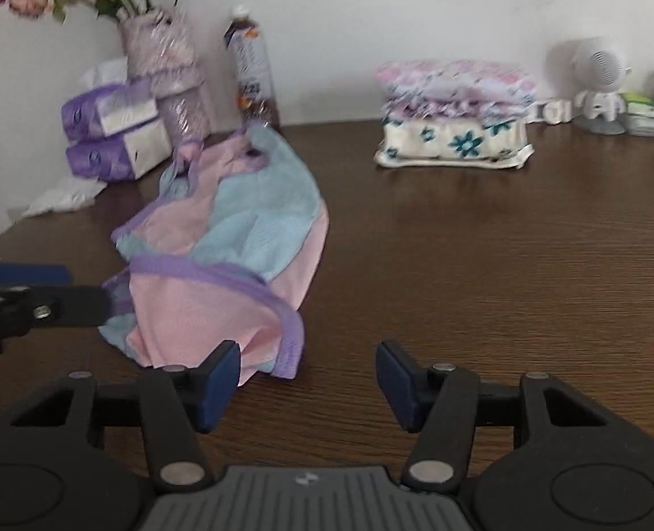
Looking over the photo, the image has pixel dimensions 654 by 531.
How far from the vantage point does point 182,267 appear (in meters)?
0.25

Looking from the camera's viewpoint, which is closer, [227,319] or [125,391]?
[125,391]

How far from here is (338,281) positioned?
0.29m

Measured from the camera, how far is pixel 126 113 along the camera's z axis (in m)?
0.52

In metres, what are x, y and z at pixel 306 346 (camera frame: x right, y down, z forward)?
(-0.012, 0.047, 0.245)

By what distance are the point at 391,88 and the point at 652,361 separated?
354 millimetres

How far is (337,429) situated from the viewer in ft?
0.63

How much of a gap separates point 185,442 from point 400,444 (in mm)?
138

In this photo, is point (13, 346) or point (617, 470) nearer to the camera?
point (617, 470)

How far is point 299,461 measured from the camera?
0.592ft

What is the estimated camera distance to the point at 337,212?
38.4 cm

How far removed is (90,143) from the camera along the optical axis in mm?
540

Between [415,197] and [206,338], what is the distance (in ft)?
0.78

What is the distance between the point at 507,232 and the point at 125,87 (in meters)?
0.52

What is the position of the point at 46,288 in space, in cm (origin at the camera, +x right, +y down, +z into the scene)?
(-11.1, 1.0, 14.3)

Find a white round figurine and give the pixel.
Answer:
[597,89]

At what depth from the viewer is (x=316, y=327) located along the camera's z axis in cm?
25.8

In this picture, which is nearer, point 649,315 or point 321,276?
point 649,315
